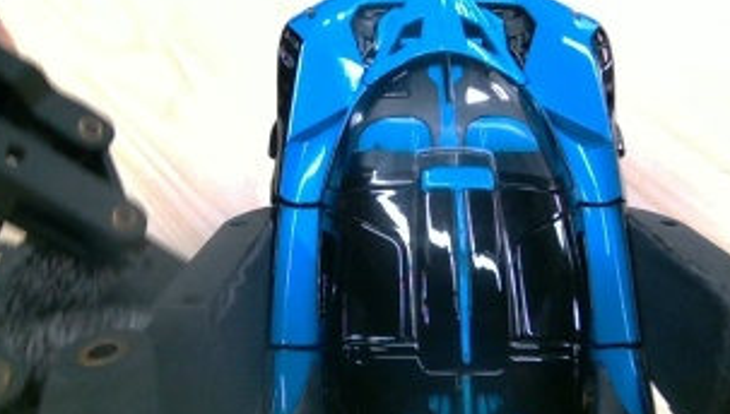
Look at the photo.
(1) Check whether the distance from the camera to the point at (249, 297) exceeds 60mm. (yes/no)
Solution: Yes
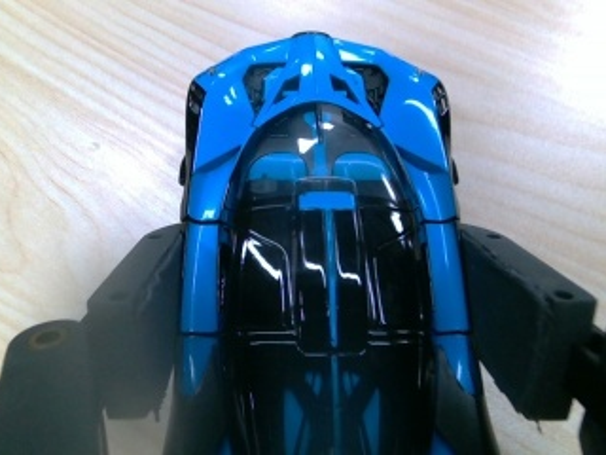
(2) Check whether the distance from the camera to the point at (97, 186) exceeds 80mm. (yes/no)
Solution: Yes
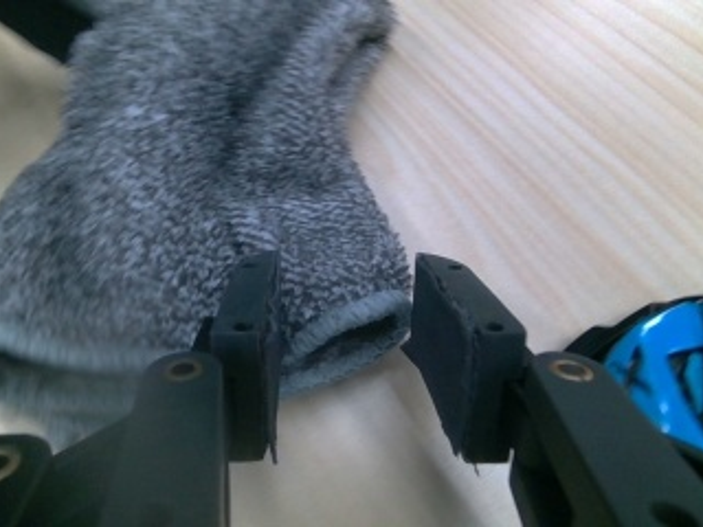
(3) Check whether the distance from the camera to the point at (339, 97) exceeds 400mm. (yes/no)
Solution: No
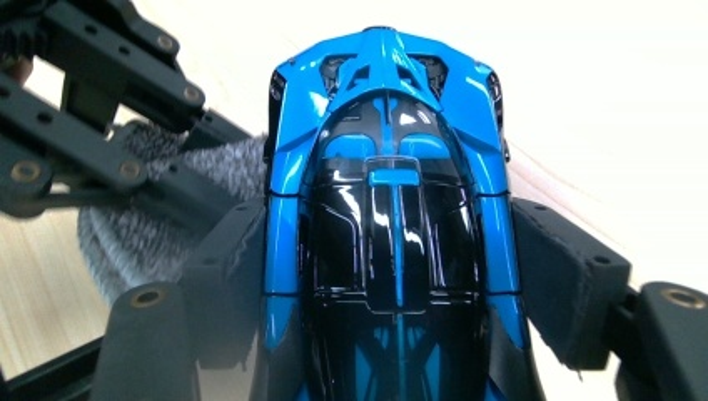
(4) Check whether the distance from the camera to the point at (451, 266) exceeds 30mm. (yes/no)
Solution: Yes
